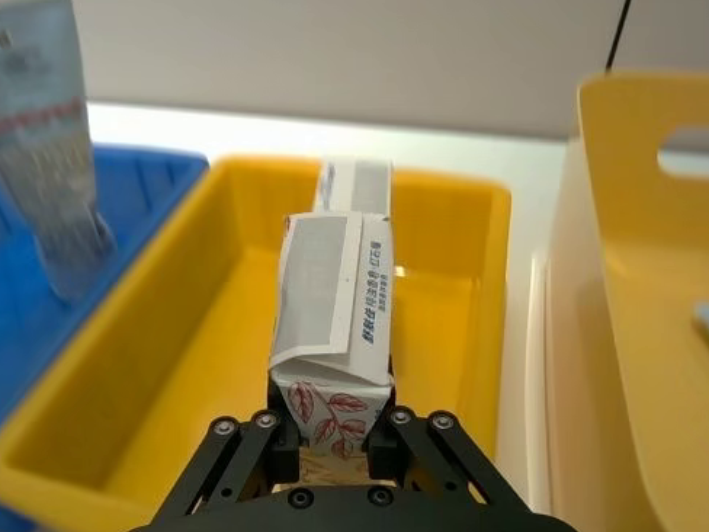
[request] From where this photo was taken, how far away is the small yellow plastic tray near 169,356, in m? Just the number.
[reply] 0.304
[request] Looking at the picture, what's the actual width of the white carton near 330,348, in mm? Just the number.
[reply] 31
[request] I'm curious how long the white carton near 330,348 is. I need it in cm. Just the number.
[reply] 7.0
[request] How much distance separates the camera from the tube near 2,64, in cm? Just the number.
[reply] 25.4
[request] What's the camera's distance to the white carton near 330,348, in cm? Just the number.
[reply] 15.0
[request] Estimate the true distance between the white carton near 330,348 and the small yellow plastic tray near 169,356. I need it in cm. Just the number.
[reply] 17.3
